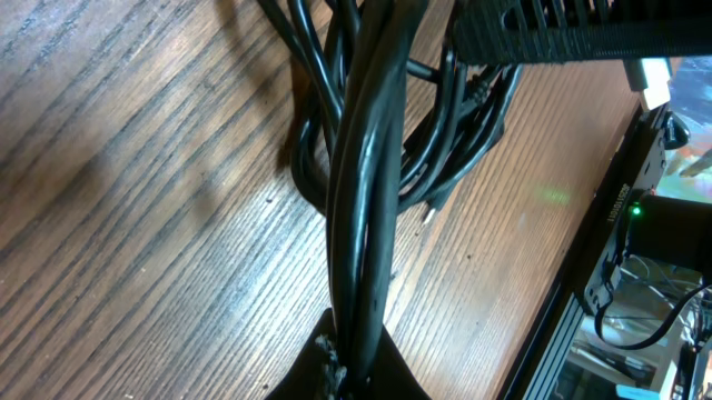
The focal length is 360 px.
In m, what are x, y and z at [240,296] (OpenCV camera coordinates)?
(-0.049, 0.040, 0.152)

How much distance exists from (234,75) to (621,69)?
38.2 centimetres

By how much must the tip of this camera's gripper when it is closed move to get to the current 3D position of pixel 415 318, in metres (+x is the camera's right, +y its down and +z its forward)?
(0.038, 0.041, 0.134)

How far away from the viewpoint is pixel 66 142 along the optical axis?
10.6 cm

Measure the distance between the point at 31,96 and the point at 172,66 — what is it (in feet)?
0.126

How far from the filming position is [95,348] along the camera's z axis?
4.80 inches

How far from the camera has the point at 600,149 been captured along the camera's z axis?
1.172ft

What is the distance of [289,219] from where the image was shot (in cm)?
15.8

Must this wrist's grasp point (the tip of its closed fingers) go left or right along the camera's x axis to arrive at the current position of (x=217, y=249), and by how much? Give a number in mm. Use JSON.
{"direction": "left", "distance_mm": 54}

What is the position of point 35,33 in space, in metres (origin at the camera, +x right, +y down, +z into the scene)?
(-0.087, -0.045, 0.097)

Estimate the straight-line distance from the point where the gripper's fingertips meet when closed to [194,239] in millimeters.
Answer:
74

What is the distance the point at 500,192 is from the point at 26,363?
260 millimetres

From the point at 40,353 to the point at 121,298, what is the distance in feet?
0.085

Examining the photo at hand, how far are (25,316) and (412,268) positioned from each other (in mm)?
172

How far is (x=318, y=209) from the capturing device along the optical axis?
6.16 inches

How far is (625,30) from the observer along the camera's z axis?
0.097m

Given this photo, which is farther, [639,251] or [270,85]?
[639,251]

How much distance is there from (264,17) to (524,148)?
210 mm

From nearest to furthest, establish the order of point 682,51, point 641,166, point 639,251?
point 682,51
point 639,251
point 641,166

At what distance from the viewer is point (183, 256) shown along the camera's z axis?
0.134m

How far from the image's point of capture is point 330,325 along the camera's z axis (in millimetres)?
81

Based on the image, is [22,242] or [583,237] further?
[583,237]

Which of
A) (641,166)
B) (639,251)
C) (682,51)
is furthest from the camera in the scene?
(641,166)

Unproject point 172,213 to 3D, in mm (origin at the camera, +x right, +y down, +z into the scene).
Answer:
(-66, 5, 128)

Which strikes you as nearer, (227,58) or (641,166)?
(227,58)

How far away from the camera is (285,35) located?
13.7cm

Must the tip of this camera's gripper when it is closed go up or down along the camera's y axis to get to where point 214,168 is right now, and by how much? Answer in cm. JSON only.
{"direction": "up", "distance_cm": 4.6}
